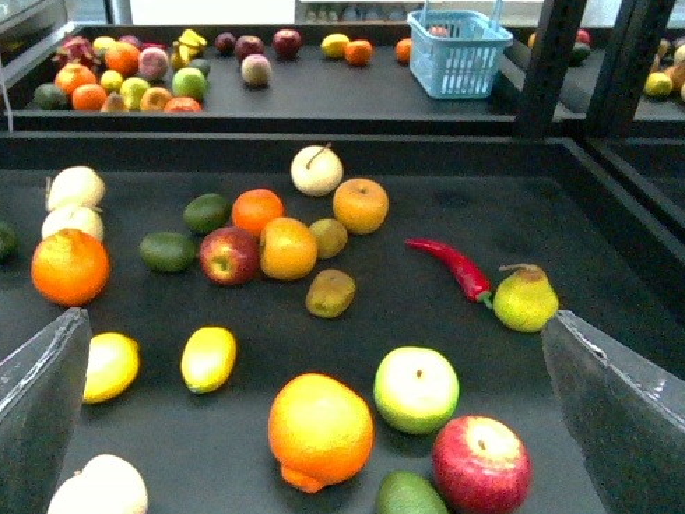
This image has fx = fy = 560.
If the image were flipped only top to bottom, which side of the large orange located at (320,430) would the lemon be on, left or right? left
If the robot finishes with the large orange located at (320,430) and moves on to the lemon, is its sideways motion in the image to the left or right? left
